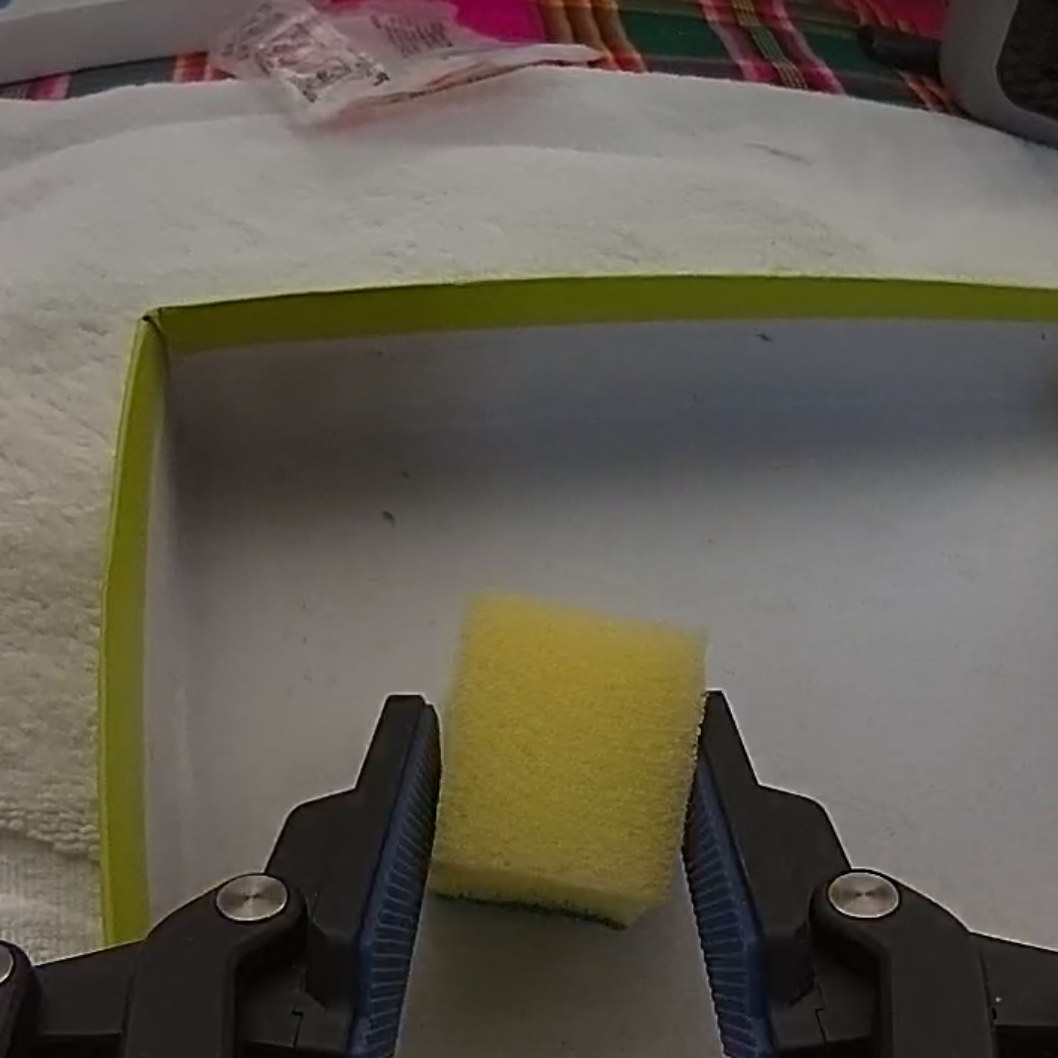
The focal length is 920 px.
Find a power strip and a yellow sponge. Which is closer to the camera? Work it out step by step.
Power strip: pixel (35, 11), depth ≈ 23.0 cm
Yellow sponge: pixel (574, 712), depth ≈ 10.8 cm
Comparison: 10.8 < 23.0
Closer: yellow sponge
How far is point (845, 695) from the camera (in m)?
0.145
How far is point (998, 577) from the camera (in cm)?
16.4
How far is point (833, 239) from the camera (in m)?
0.222
